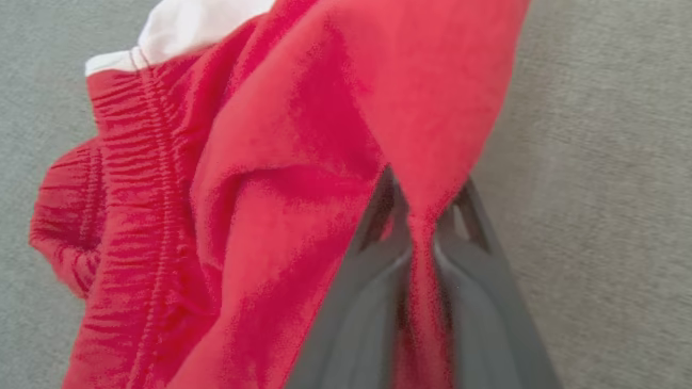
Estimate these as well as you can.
**Question:** what is distance of the surface at (537, 165) to the camera
(in inches) Round it. Reply in plain English.
**Answer:** The camera sees the surface at (537, 165) at a depth of 6 inches.

**Question:** What is the depth value of the surface at (531, 272)? (in inches) Round it. Reply in plain English.
**Answer:** The surface at (531, 272) is at a depth of 6 inches.

**Question:** How far away from the viewer does the surface at (664, 184) sit? (in inches) Round it. Reply in plain English.
**Answer:** Relative to the camera, the surface at (664, 184) sits at a depth of 6 inches.

**Question:** Please give distance of the surface at (17, 49) from the surface at (626, 23). (in inches) Round it. Reply in plain English.
**Answer:** Measured in 3D, the distance from the surface at (17, 49) to the surface at (626, 23) is 10 inches.

